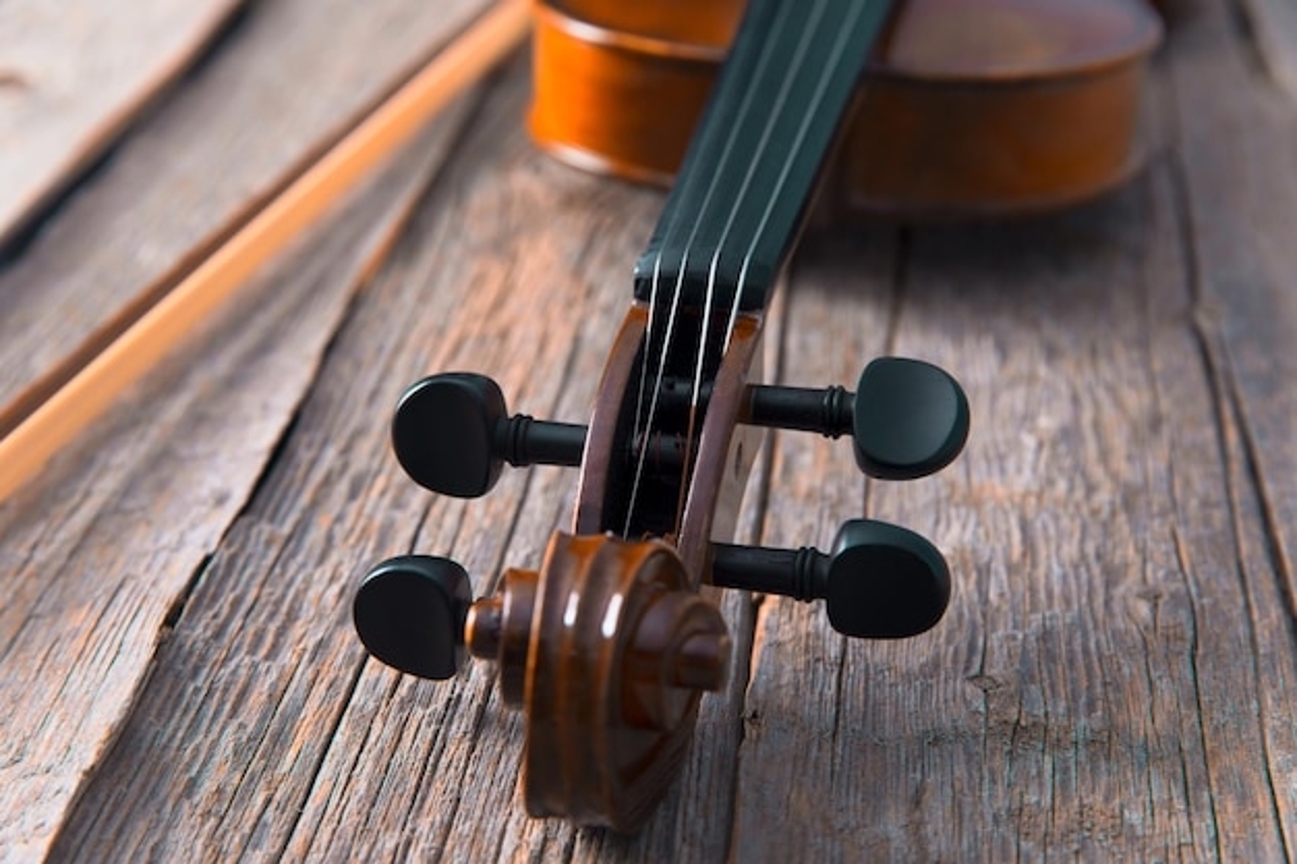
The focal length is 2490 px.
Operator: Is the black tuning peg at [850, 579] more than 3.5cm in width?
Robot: No
